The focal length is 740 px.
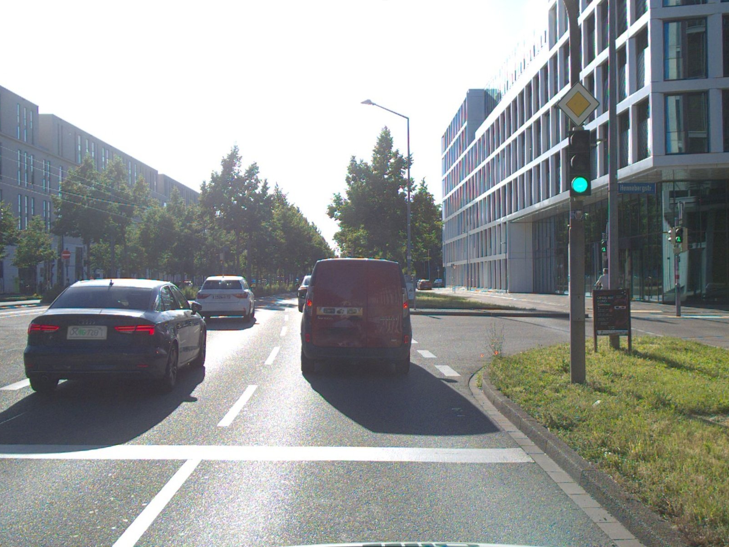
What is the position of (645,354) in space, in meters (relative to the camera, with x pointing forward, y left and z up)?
(13.01, -5.02, -1.38)

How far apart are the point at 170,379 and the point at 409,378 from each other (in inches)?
143

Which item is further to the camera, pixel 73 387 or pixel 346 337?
pixel 346 337

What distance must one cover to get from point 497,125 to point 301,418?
70.8 m

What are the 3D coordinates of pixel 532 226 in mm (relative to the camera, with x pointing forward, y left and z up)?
(69489, -15971, 4222)

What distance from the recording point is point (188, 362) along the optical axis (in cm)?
1070

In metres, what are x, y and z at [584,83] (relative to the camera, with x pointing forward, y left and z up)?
(9.59, -2.89, 2.38)

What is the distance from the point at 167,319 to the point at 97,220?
4799 cm

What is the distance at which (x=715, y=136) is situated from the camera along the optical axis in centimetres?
3471

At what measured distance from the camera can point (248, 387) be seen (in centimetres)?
1019

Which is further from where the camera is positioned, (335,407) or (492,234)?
(492,234)

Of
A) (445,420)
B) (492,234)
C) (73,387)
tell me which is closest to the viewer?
(445,420)

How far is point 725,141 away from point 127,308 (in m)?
33.6

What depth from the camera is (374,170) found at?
182 ft

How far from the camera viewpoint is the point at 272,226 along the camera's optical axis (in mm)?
64583

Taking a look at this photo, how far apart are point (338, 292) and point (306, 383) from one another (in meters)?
1.36

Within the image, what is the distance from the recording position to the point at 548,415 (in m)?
7.28

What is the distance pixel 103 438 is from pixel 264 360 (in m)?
6.41

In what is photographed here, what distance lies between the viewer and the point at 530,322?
23745 mm

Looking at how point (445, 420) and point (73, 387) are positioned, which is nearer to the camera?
point (445, 420)

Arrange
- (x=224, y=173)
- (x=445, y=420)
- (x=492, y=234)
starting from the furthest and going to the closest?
1. (x=492, y=234)
2. (x=224, y=173)
3. (x=445, y=420)

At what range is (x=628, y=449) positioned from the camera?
6.02m

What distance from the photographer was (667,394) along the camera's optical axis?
7928mm
